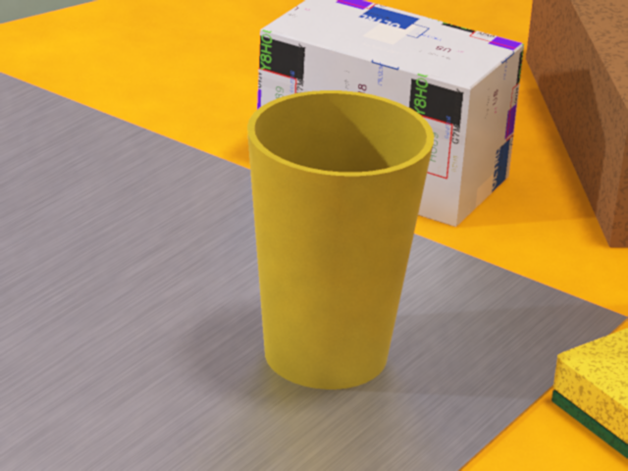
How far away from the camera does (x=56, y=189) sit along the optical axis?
95.1 centimetres

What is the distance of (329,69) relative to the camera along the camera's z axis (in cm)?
94.0

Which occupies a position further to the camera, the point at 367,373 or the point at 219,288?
the point at 219,288

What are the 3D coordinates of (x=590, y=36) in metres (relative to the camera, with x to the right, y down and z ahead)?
(0.140, -0.101, 0.970)

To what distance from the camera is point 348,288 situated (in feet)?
2.57

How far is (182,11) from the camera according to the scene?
1153mm

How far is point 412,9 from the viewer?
1174 millimetres

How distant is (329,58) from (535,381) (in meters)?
0.21

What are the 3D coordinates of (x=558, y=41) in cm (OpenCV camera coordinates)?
(13.2, -10.5, 103.6)

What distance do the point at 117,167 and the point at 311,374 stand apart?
21.4 centimetres

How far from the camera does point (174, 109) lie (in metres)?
1.04

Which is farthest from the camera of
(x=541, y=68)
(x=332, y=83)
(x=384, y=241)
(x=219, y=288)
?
(x=541, y=68)

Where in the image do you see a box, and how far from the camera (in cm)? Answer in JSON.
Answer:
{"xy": [414, 76], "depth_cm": 91.7}

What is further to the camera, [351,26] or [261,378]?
[351,26]

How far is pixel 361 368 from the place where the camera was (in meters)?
0.81

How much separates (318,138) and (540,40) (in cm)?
29.7

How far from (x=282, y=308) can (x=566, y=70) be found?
0.29 meters

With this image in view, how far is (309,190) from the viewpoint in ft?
2.48
